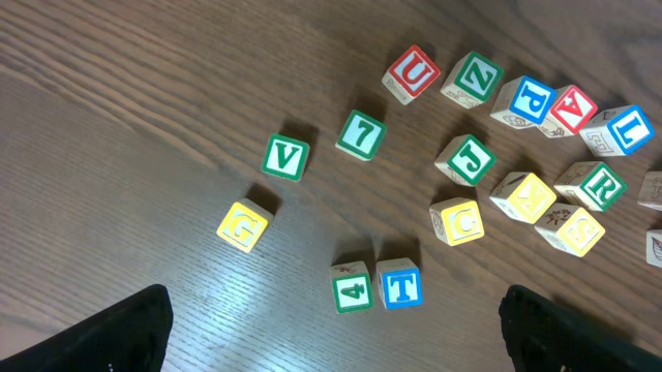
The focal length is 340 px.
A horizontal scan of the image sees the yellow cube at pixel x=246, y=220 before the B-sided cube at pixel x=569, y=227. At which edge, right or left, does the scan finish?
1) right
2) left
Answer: 1
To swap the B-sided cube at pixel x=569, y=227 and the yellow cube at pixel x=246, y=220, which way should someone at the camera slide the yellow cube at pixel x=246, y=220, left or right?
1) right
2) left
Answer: 1
